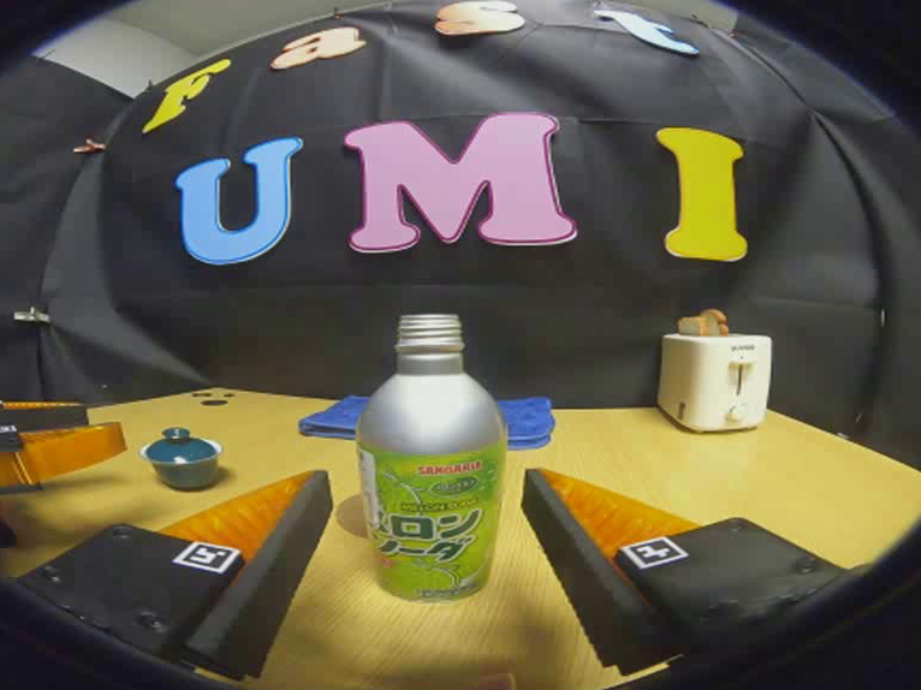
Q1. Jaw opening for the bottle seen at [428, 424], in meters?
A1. Approximately 0.067 meters.

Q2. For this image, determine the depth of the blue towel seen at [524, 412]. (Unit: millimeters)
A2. Approximately 508 millimeters.

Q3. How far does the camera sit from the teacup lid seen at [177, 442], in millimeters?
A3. Approximately 301 millimeters.

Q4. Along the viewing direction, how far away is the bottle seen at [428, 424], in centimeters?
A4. Approximately 14.8 centimeters.

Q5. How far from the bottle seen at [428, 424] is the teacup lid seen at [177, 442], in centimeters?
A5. Approximately 30.7 centimeters.

